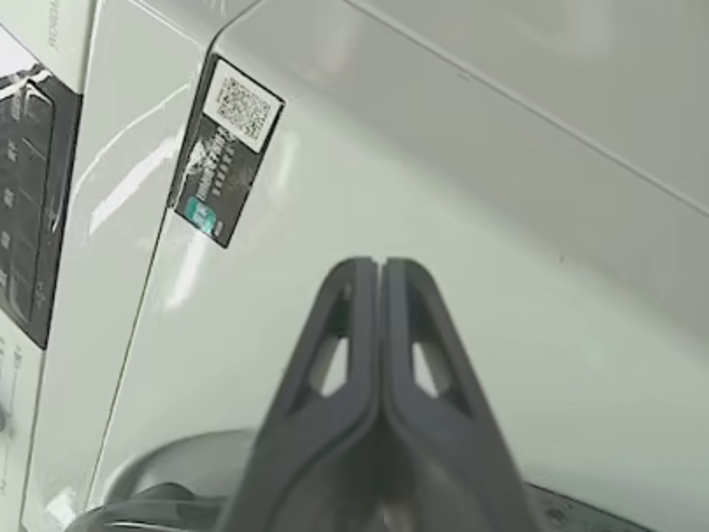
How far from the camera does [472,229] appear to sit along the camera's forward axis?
8.65 inches

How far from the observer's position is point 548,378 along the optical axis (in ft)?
0.790

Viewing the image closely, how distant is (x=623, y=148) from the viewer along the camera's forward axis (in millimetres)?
239

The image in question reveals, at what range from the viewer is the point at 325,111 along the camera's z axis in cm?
22.2

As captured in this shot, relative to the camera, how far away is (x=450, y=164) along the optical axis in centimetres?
22.1

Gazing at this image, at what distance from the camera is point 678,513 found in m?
0.255

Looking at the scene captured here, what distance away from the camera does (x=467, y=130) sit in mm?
229

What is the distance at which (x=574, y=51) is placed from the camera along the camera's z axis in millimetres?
256

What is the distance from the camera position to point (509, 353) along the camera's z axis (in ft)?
0.788
